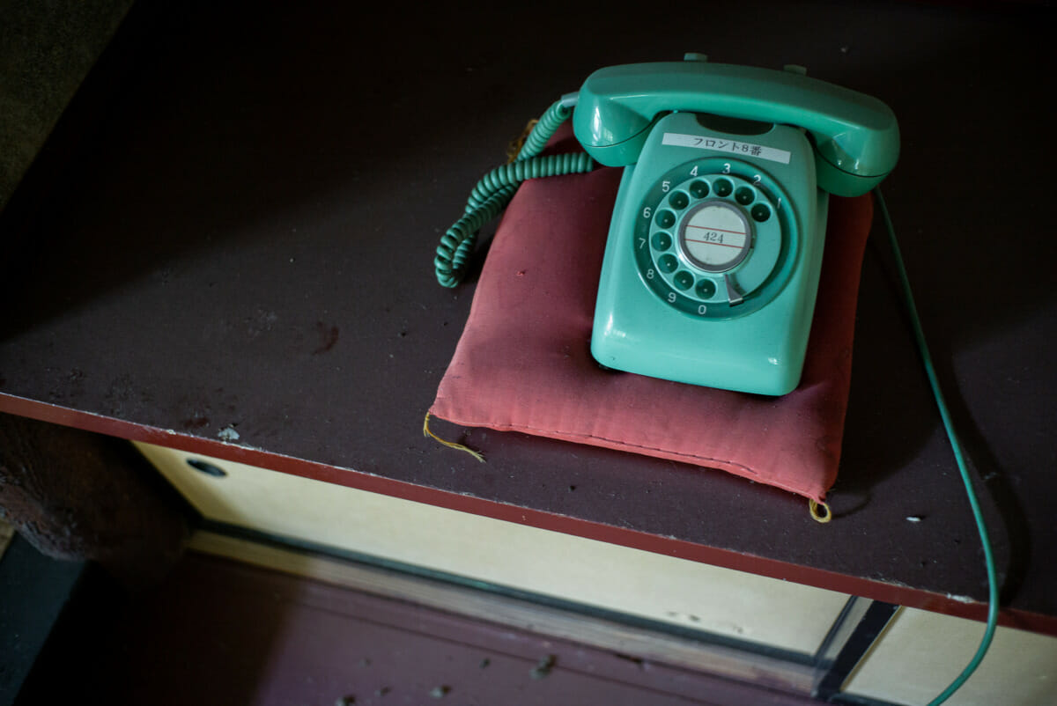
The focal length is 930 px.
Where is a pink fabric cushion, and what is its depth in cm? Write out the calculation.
Location: (630, 409)
Opposite edges: (471, 307), (846, 403)
Span in the image = √((846 - 471)² + (403 - 307)²) = 387 px
True span ≈ 27.5 cm
Distance = focal length × true span / span in the image = 930 × 27.5 / 387 = 66.1 cm
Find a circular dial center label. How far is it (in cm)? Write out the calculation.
Location: (715, 236)
Opposite edges: (680, 230), (751, 242)
Span in the image = √((751 - 680)² + (242 - 230)²) = 72 px
True span ≈ 4.9 cm
Distance = focal length × true span / span in the image = 930 × 4.9 / 72 = 63.3 cm
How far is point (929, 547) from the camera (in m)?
0.63
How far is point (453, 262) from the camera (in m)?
0.74
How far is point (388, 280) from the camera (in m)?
0.76
